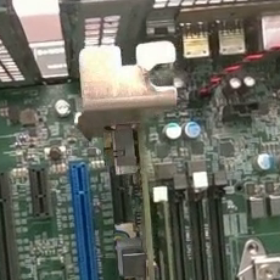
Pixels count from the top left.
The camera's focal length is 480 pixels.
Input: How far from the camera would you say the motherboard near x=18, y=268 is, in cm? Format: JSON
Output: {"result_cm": 24}
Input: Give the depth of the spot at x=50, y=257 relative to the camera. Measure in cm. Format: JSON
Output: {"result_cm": 24}
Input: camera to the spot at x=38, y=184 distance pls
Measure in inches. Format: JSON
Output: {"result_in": 9}
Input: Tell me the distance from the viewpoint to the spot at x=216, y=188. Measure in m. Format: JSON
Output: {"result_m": 0.24}
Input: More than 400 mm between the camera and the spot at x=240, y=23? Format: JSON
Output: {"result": false}
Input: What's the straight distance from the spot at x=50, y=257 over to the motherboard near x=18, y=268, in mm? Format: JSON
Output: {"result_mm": 17}
